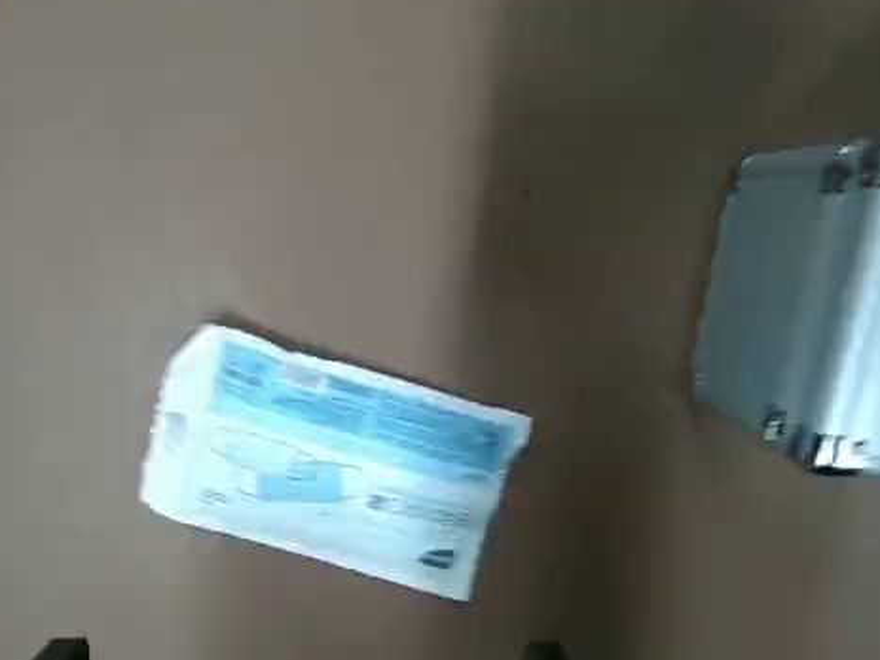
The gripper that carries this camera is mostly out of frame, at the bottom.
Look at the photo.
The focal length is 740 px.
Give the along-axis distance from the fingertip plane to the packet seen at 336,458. 344 mm
